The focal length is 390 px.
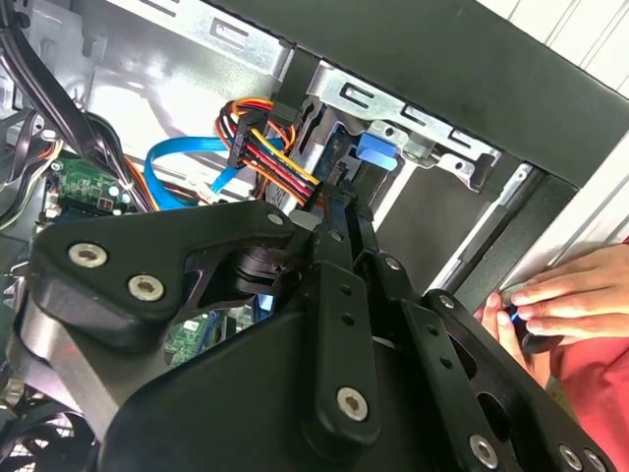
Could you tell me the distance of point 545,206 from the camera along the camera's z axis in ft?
0.54

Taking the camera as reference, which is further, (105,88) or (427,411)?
(105,88)

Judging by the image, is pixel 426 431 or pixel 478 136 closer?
pixel 426 431

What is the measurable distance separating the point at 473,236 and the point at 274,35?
0.12 m

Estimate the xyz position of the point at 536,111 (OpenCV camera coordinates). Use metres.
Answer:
(0.083, -0.045, 0.143)

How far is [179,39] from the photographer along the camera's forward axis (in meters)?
0.27

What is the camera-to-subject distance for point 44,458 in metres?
0.32

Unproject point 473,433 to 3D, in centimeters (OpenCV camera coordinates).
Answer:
(2.8, 3.5, 6.8)

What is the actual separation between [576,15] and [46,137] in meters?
0.39

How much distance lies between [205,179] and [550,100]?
0.26 meters

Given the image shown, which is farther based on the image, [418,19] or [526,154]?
[526,154]

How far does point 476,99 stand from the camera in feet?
0.46

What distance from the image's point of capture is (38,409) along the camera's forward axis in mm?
344

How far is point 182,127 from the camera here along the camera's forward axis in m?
0.30

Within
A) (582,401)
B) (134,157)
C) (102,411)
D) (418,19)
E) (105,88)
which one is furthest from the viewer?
(582,401)

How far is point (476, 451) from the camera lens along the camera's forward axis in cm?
6.4

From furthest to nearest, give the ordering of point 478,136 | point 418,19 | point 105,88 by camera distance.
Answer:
point 105,88 > point 478,136 > point 418,19

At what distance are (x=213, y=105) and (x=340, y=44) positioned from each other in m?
0.20

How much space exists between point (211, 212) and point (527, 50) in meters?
0.12

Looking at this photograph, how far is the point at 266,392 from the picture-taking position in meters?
0.07

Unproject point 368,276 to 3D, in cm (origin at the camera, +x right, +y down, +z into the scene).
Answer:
(1.8, 1.3, 12.4)

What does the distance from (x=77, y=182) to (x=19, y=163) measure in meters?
0.08

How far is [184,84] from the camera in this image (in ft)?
0.94
